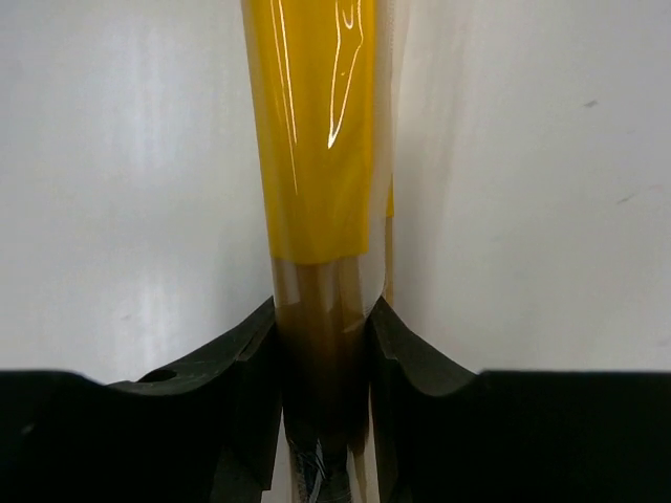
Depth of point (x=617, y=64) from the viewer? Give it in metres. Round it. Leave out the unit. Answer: 0.15
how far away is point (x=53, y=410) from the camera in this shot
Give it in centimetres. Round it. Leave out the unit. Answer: 3
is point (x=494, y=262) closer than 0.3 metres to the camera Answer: Yes.
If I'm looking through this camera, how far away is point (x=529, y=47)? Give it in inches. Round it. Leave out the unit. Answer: 6
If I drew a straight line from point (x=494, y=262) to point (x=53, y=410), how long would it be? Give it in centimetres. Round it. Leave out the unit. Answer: 15
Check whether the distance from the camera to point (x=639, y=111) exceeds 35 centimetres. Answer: No.
